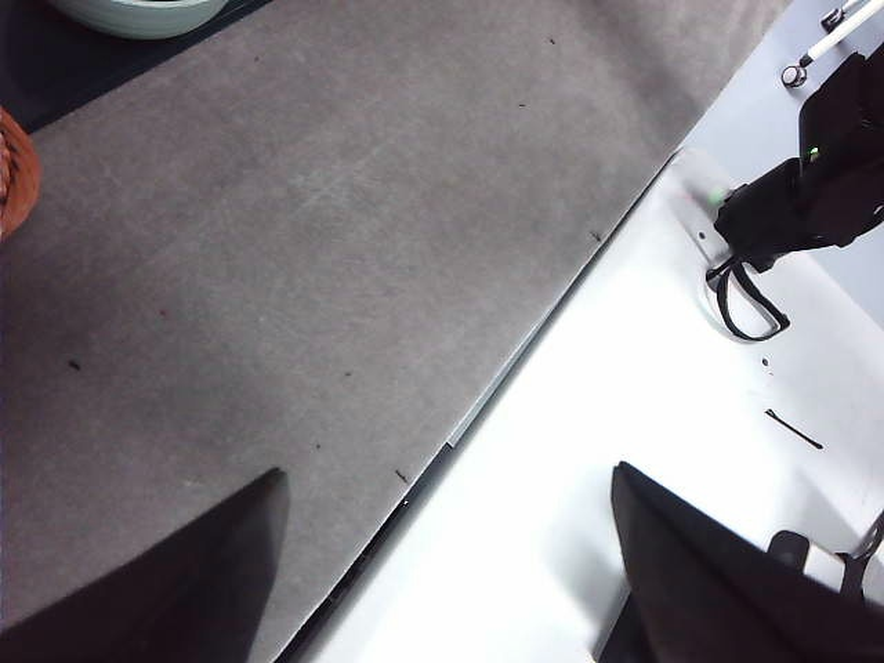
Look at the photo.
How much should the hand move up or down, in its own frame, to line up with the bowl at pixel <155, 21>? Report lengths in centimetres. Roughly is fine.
10 cm up.

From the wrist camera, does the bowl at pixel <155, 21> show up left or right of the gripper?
Left.

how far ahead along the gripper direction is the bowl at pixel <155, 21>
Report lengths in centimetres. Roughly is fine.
Roughly 23 cm.

